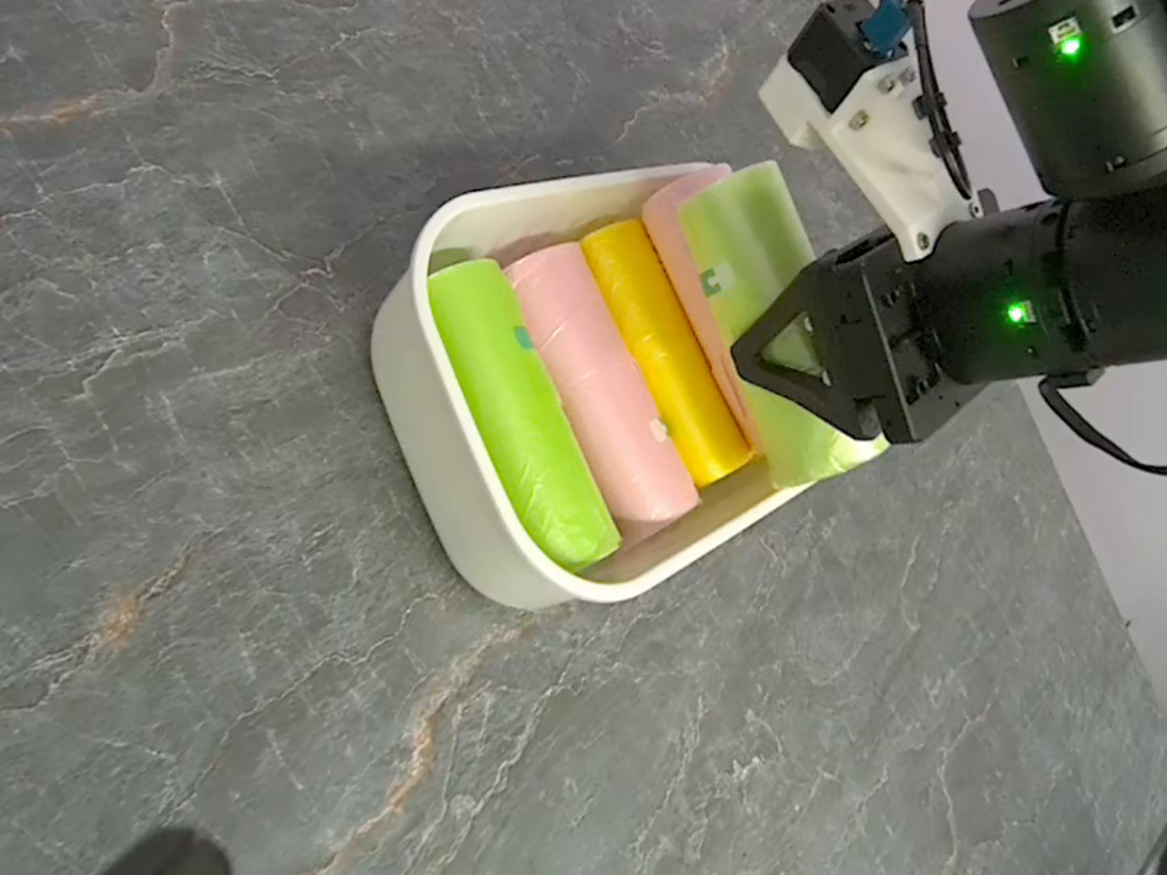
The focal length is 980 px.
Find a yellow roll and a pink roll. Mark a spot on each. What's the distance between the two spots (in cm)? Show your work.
Yellow roll: at (618, 249), depth ≈ 44.8 cm
Pink roll: at (647, 486), depth ≈ 41.8 cm
Difference across the image ≈ 9.8 cm
Depth difference = 44.8 − 41.8 = 3.0 cm
Distance = √(difference across the image² + depth difference²) = √(9.8² + 3.0²) = 10.2 cm
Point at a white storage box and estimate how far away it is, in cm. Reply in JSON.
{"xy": [510, 218], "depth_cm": 41.1}
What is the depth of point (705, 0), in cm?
71.4
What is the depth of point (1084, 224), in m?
0.28
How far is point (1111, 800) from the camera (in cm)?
66.4
